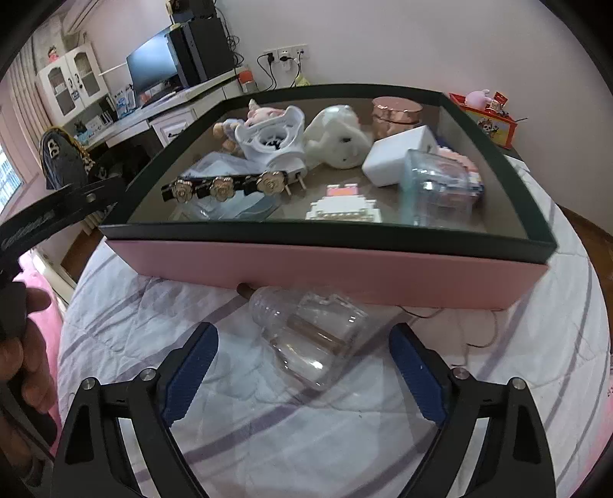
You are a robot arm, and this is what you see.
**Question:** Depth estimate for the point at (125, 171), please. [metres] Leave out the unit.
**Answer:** 1.247

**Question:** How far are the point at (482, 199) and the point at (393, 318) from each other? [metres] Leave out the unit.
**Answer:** 0.117

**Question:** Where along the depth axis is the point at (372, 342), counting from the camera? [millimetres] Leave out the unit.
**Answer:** 113

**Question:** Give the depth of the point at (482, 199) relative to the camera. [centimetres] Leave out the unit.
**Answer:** 13.4

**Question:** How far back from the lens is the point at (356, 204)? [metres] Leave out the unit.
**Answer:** 0.125

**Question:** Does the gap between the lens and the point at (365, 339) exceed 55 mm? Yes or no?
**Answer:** Yes.

